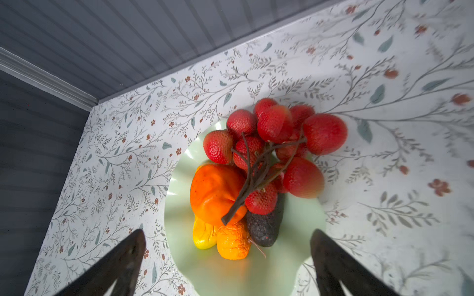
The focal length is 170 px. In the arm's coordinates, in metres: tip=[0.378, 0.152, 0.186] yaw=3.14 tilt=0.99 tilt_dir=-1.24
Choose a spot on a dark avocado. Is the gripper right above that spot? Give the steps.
Dark avocado: at (265, 225)
Spot straight below the gripper: (275, 232)
Offset right in the image ≈ -0.009 m
Offset up in the image ≈ 0.008 m
Image right, in the arm's axes = (cos(yaw), sin(yaw)) = (cos(3.14), sin(3.14)) = (-1.000, 0.002)
Image up, in the arm's axes = (-sin(yaw), cos(yaw)) = (-0.002, -1.000)
Move = offset right * image right + offset up * image up = -0.009 * (-1.000, 0.002) + 0.008 * (-0.002, -1.000) = (0.009, -0.008) m
New position = tip + move = (0.378, 0.152) + (0.009, -0.008) = (0.387, 0.144) m
Distance to move = sqrt(0.009^2 + (-0.008)^2) = 0.012 m
Lined up (within 0.02 m)? 0.012 < 0.02, so yes
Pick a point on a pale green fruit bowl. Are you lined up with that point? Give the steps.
Pale green fruit bowl: at (231, 274)
Spot straight below the gripper: (275, 232)
Offset right in the image ≈ -0.062 m
Offset up in the image ≈ -0.044 m
Image right, in the arm's axes = (cos(yaw), sin(yaw)) = (cos(3.14), sin(3.14)) = (-1.000, 0.002)
Image up, in the arm's axes = (-sin(yaw), cos(yaw)) = (-0.002, -1.000)
Move = offset right * image right + offset up * image up = -0.062 * (-1.000, 0.002) + (-0.044) * (-0.002, -1.000) = (0.062, 0.044) m
New position = tip + move = (0.378, 0.152) + (0.062, 0.044) = (0.440, 0.196) m
Distance to move = sqrt(0.062^2 + 0.044^2) = 0.076 m
Lined up (within 0.02 m)? 0.076 >= 0.02, so no
